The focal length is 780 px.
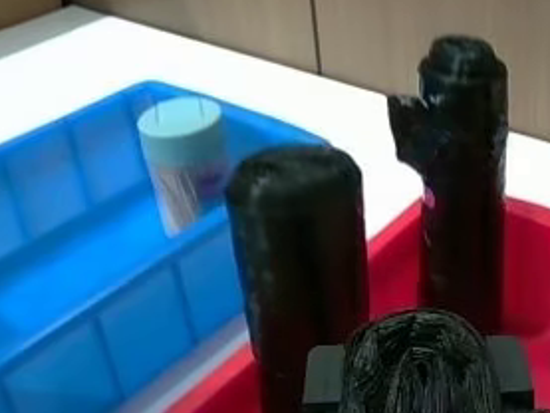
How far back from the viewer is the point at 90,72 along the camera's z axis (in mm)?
767

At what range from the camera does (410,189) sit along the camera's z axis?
1.784ft

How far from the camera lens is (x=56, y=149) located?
0.515 metres

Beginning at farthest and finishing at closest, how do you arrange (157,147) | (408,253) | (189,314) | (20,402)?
(157,147) → (189,314) → (408,253) → (20,402)

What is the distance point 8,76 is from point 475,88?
56.9cm

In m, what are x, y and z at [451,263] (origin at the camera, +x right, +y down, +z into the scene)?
(0.085, 0.027, 0.372)

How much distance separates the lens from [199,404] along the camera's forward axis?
12.16 inches

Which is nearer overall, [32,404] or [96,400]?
[32,404]

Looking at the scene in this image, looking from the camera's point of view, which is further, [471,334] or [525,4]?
[525,4]

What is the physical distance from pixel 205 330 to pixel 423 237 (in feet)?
0.430

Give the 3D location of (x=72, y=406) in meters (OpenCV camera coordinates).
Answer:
(-0.090, 0.089, 0.383)

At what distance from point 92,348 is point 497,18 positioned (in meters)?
0.359

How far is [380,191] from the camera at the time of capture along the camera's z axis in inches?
21.50

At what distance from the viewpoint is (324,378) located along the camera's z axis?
15.3 cm

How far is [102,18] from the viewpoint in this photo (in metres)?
0.880

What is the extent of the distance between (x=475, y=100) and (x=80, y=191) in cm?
30.1

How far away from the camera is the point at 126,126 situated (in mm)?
547

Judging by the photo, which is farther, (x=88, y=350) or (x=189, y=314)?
(x=189, y=314)

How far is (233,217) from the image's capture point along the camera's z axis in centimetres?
26.5

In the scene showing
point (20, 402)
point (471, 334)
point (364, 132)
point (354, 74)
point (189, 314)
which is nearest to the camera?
point (471, 334)

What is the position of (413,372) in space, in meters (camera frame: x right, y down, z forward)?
(0.026, 0.031, 0.146)

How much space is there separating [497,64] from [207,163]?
204mm

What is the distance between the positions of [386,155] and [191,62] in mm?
260
